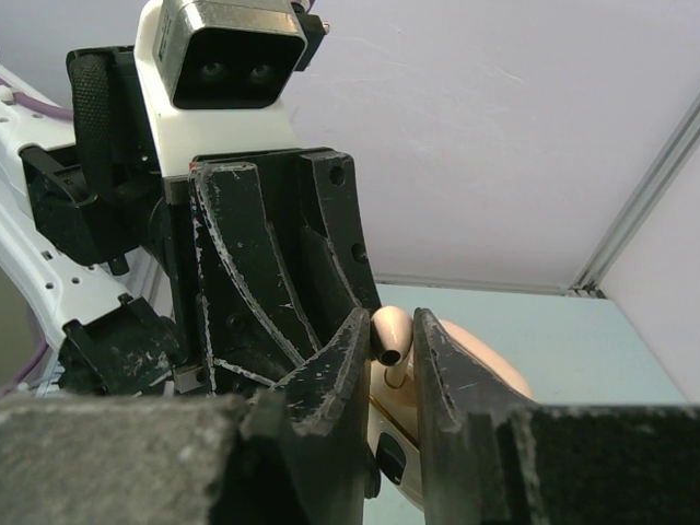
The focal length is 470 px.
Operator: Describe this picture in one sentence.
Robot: A wrist camera looks past dark, scuffed gripper jaws at a small beige object, with a black and white robot arm on the left and a pale surface and plain light walls behind.
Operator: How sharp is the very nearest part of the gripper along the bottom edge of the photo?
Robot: Blurry and out of focus
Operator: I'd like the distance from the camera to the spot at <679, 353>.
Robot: 71.4 centimeters.
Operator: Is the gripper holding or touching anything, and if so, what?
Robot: It has a small, smooth beige piece that looks like an earbud between the tips of its jaws.
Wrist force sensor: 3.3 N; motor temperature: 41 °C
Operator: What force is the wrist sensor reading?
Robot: 3.3 N
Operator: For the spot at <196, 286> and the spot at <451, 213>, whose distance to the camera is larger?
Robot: The spot at <451, 213>.
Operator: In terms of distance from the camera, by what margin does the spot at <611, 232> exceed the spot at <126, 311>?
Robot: 42.7 centimeters.
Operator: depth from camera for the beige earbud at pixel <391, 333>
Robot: 13.7 centimeters.
